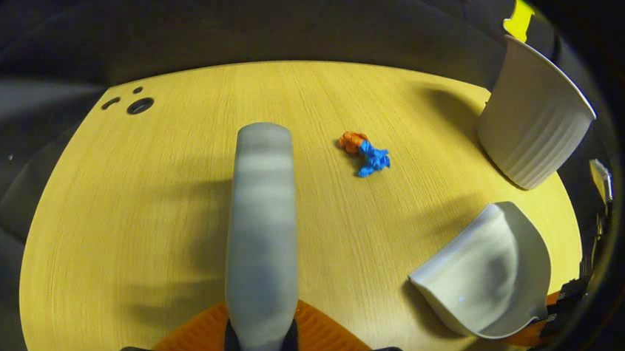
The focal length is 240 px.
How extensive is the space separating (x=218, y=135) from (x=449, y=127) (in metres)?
0.38

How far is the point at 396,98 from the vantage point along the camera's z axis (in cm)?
39.0

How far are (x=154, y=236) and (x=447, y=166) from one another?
14.79 inches

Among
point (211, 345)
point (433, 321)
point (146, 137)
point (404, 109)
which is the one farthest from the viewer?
point (404, 109)

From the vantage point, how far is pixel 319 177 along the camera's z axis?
253mm

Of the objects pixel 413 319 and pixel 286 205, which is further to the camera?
pixel 413 319

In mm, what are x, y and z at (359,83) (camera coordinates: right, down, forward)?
(94, -193, 405)

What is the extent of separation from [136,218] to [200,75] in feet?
1.09

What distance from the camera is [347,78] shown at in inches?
16.12

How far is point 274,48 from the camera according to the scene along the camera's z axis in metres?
0.40

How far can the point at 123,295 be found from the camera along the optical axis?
0.442 feet

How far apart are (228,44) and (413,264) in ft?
1.59

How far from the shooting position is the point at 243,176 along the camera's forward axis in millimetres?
125

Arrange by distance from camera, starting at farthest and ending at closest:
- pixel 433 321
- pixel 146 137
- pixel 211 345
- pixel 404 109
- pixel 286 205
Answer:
pixel 404 109, pixel 146 137, pixel 433 321, pixel 286 205, pixel 211 345

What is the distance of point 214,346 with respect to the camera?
70mm

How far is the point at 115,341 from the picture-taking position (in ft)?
0.33

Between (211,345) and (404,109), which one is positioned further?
(404,109)

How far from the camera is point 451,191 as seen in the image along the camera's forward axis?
0.900 feet

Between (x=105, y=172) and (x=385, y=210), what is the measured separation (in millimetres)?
340

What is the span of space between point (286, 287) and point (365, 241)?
0.13 metres

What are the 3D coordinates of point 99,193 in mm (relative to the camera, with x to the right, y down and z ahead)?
(-246, 20, 193)

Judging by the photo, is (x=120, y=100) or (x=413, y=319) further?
(x=120, y=100)

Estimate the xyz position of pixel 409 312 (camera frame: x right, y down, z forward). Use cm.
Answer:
(10.0, 13.8, 17.3)
